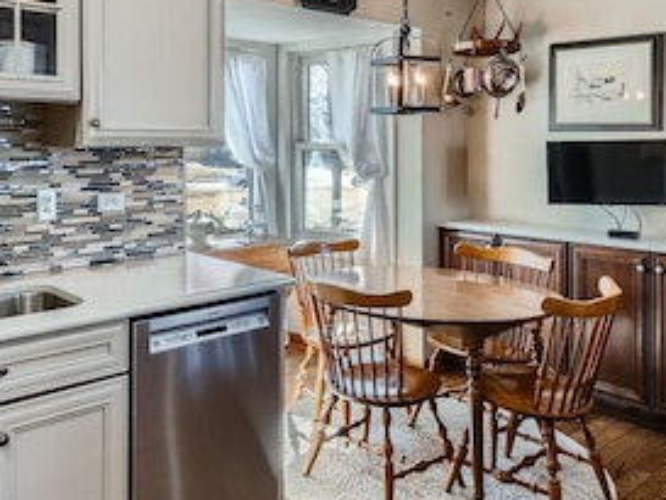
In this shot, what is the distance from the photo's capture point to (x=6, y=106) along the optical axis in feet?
7.68

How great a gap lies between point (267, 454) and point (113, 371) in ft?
2.41

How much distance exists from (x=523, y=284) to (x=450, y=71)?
1.37 metres

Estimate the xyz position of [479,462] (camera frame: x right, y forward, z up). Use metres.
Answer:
(0.53, 2.89, -0.78)

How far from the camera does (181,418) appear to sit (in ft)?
7.44

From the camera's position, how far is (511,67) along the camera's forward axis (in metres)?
4.00

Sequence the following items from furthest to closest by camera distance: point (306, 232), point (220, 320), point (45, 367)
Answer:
point (306, 232)
point (220, 320)
point (45, 367)

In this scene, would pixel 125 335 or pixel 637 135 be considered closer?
pixel 125 335

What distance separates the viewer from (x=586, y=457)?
3.43 m

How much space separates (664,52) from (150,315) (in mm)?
3089

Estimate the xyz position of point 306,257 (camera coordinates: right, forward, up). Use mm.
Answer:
(-154, 3651, -24)

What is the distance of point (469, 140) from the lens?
462 cm

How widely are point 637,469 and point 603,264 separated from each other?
0.95m

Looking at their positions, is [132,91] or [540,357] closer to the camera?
[132,91]

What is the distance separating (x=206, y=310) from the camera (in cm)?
229

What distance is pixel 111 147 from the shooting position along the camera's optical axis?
8.48 ft

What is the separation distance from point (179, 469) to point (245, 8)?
7.40 ft

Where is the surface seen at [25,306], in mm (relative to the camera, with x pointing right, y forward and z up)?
(-1032, 2270, -187)

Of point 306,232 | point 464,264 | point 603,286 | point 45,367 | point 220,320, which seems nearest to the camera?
point 45,367

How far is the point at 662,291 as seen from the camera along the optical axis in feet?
11.9

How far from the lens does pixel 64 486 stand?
201 cm

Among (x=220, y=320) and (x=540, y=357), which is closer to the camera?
(x=220, y=320)

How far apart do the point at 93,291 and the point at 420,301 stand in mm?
1320
